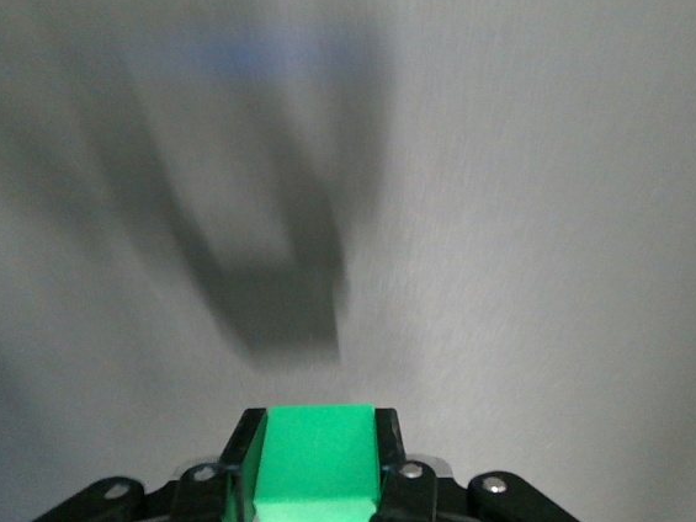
What's the camera's distance to the point at 267,389? Use centimetres. Reply in plain English.
From the look of it, the point at 267,389 is 20.1 centimetres from the camera.
how far between the point at 267,389 and the point at 622,504
Use centimetres. Reply in plain English.
The 3D distance between the point at 267,389 and the point at 622,504 comes to 21.5 centimetres.
How far away does the point at 24,28 sit from the point where this was shot? Use centimetres. Reply in plain English.
The point at 24,28 lies at roughly 13.0 centimetres from the camera.
Distance of the point at 351,187 from the lens? Use centimetres. Reply in plain English.
The point at 351,187 is at a depth of 15.9 centimetres.
Now find how far the point at 351,187 is from the point at 1,500. Use centimetres. Reply in plain English.
A straight line from the point at 1,500 to the point at 351,187 would be 23.1 centimetres long.
The point at 1,500 — depth? Use centimetres. Reply in plain English.
The point at 1,500 lies at roughly 22.8 centimetres from the camera.
Need depth of the point at 622,504 from the camera. Use centimetres. Reply in plain English.
In camera coordinates, the point at 622,504 has a depth of 26.2 centimetres.
what depth is the point at 122,264 at
Use centimetres. Reply in plain English.
Seen from the camera, the point at 122,264 lies at a depth of 16.7 centimetres.
